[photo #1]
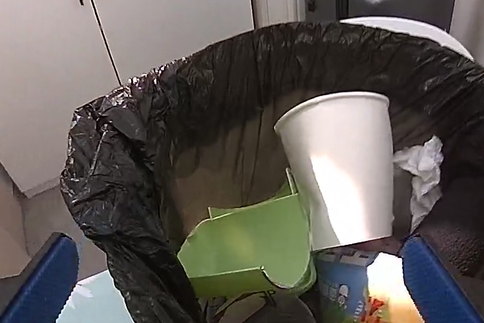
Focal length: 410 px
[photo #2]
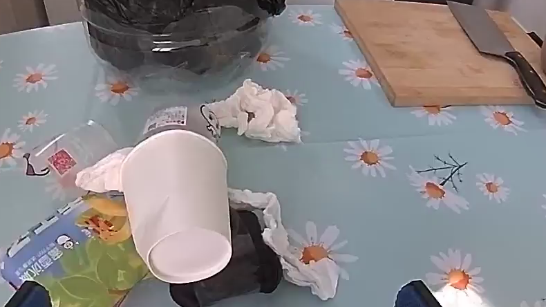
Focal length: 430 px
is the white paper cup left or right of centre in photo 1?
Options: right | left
right
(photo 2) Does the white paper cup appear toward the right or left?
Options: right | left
left
